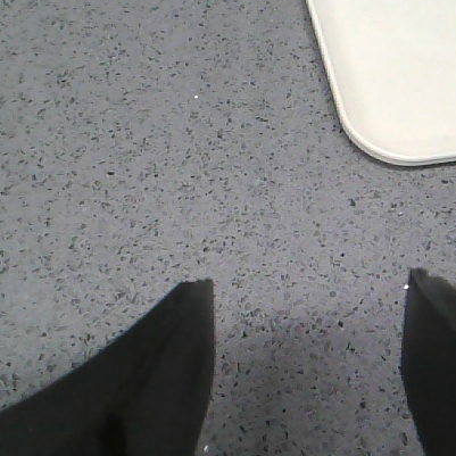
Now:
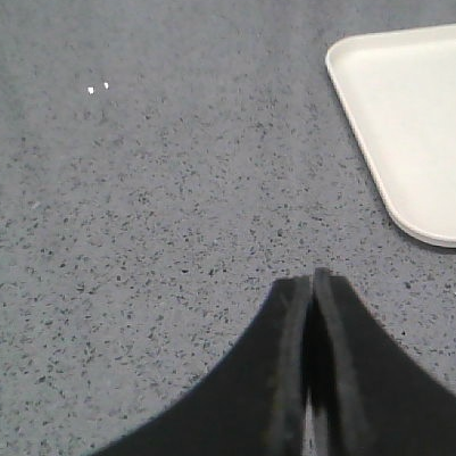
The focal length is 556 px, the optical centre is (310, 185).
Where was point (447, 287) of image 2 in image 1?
[392, 206]
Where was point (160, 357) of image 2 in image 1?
[82, 271]
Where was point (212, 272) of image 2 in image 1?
[141, 176]
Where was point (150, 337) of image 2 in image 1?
[71, 247]
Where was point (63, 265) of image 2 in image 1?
out of view
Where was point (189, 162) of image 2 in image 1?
[117, 37]
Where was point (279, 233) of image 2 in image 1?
[219, 135]
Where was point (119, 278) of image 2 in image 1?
[35, 177]
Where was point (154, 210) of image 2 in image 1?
[75, 97]
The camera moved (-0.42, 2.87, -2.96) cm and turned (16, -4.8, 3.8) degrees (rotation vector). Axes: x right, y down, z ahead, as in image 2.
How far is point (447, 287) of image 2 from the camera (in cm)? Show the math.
In image 1: (392, 206)
Lens distortion: small
Without the rotation = (392, 206) rotated by (-16, 4.8, -3.8) degrees = (453, 361)
Disparity in y = 361 - 287 = 74 px
Pixels from centre = 361 - 185 = 176 px
Depth = (focal length * move down - pixels from centre * move ahead) / disparity = (556 * 2.87 - 176 * (-2.96)) / 74 = (1595.72 - (-520.96)) / 74 = 2116.68 / 74 = 28.6 cm
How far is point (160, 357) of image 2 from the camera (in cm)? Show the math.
In image 1: (82, 271)
Lens distortion: small
Without the rotation = (82, 271) rotated by (-16, 4.8, -3.8) degrees = (129, 451)
Disparity in y = 451 - 357 = 94 px
Pixels from centre = 451 - 185 = 266 px
Depth = (focal length * move down - pixels from centre * move ahead) / disparity = (556 * 2.87 - 266 * (-2.96)) / 94 = (1595.72 - (-787.36)) / 94 = 2383.08 / 94 = 25.4 cm
